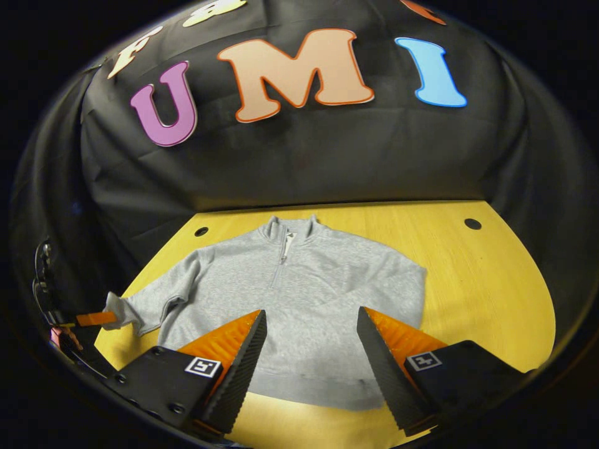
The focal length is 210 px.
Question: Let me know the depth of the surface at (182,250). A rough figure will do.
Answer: 55 centimetres

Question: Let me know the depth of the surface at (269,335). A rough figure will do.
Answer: 28 centimetres

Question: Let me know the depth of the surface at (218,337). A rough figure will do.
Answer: 9 centimetres

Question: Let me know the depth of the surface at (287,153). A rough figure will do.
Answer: 52 centimetres

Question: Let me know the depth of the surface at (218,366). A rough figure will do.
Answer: 6 centimetres

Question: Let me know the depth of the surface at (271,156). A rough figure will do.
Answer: 54 centimetres

